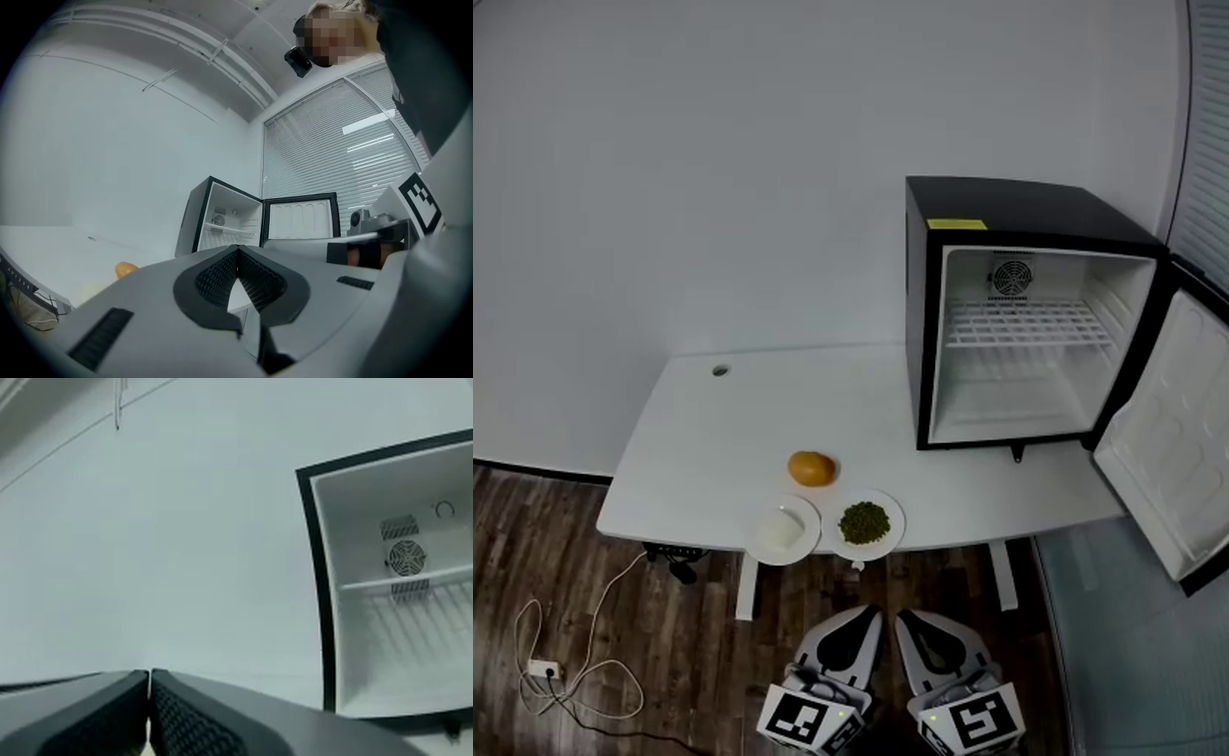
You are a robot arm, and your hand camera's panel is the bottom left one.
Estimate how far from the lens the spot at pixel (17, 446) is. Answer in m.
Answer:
Maybe 1.648 m.
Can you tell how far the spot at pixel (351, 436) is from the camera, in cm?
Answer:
Close to 83.4 cm.
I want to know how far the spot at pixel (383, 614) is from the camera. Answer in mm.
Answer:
Close to 596 mm.
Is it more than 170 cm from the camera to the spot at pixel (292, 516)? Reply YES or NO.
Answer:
NO
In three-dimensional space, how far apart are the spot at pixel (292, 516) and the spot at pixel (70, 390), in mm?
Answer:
Estimated: 1978 mm.
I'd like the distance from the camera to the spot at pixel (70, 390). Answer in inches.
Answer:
The spot at pixel (70, 390) sits about 57.2 in away.
